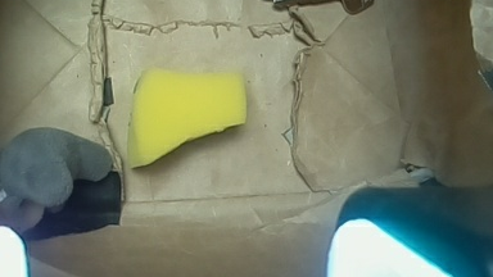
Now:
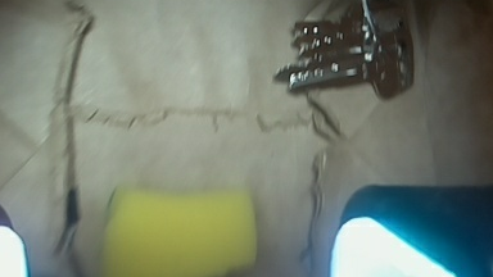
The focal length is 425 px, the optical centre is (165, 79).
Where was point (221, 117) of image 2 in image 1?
[220, 27]
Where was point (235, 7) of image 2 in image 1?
out of view
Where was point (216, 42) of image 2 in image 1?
out of view
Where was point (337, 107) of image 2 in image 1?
[312, 19]
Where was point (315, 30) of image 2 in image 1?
out of view
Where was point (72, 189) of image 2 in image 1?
[107, 78]
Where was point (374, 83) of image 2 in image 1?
[342, 1]
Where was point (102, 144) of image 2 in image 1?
[128, 46]
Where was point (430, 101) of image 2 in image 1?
[388, 14]
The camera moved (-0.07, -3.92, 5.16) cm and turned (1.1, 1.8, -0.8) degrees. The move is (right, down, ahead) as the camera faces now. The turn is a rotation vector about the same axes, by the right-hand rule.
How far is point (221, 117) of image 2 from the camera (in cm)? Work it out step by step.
Same point in image 1: (220, 27)
Lens distortion: small
Corrected for the turn = (220, 27) rotated by (-1.1, -1.8, 0.8) degrees = (207, 36)
Shift in y = 36 - 117 = -81 px
Pixels from centre = 36 - 79 = -43 px
Depth = (focal length * move down - pixels from centre * move ahead) / shift = (425 * (-3.92) - (-43) * 5.16) / (-81) = (-1666 - (-221.88)) / (-81) = -1444.12 / (-81) = 17.8 cm
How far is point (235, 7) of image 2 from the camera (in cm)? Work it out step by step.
Same point in image 1: out of view, so can't triangulate
Depth by eye ~ 18.5 cm
